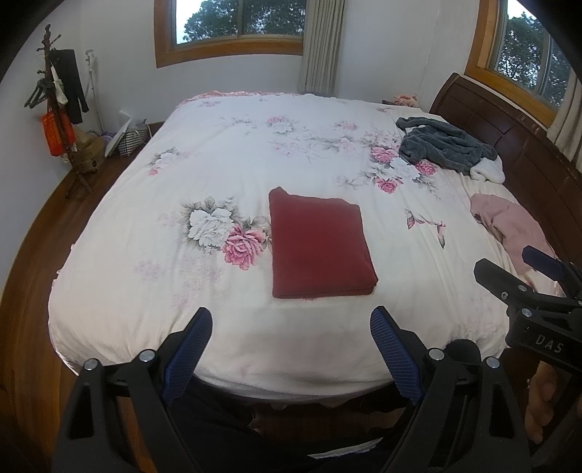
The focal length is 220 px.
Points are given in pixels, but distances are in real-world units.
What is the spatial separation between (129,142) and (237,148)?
1.73 m

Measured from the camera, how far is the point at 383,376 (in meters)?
0.40

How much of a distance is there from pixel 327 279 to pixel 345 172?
19.75 inches

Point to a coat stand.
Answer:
[54,109]

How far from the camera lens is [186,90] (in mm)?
1646

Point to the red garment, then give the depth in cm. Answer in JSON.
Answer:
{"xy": [320, 247], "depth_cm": 51.3}

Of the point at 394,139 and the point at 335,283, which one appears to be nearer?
the point at 335,283

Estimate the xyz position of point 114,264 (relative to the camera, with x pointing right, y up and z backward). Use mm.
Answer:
(-476, -45, -469)

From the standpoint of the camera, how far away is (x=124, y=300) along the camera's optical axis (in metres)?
0.42

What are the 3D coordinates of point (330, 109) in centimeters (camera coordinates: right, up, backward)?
(25.7, 88.3, -121.5)

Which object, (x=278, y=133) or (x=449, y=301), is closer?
(x=449, y=301)

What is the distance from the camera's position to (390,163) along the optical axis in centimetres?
85.9

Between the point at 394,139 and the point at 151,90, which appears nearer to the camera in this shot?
the point at 394,139

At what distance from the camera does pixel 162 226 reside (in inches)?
22.08

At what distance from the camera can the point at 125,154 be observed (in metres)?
1.70

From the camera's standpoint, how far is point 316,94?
1.69 m

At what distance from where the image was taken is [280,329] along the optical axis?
0.43 metres

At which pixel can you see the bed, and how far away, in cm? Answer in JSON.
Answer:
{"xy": [225, 156], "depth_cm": 81.8}

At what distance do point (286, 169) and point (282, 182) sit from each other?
9.5 centimetres

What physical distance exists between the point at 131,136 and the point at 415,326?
2.59 meters
